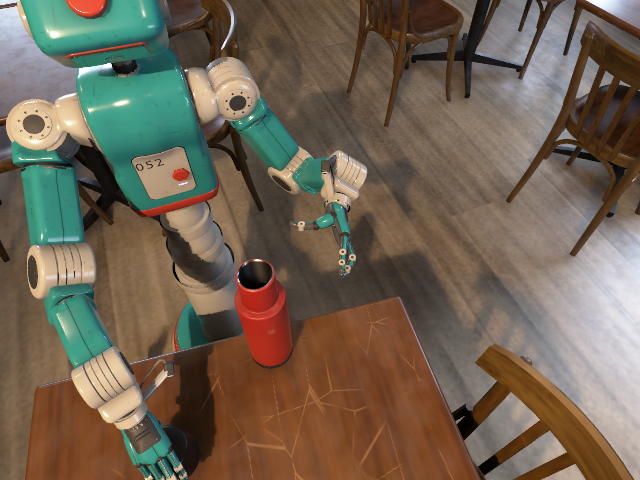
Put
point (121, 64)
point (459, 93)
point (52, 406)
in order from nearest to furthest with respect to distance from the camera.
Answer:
point (121, 64) < point (52, 406) < point (459, 93)

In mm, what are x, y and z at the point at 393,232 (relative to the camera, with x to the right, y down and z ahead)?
(316, -32, 1903)

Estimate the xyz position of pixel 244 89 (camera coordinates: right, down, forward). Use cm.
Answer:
(-12.4, -24.8, 72.8)

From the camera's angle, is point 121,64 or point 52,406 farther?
point 52,406

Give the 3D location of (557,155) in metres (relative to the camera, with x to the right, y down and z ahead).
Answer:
(1.174, -0.418, 2.185)

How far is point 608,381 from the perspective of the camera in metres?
1.511

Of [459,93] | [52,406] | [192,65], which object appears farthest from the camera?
[192,65]

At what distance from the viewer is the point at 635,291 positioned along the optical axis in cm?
172.1

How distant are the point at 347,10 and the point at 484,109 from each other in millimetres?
1316

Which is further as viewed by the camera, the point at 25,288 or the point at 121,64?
the point at 25,288

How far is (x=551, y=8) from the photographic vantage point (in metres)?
2.287

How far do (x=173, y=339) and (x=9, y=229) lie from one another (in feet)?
3.383

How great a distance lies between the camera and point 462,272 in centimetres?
177.8

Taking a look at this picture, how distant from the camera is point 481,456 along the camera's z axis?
1.373m

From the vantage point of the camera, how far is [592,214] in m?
1.956

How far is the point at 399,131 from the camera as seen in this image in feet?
7.549

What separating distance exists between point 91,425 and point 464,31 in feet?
9.983

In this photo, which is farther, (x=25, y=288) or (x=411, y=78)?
(x=411, y=78)

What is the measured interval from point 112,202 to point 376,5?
147.5 centimetres

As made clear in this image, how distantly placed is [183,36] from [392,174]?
69.89 inches

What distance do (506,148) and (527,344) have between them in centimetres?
106.0

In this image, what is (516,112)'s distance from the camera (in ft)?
7.838

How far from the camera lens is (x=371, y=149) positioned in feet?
7.282
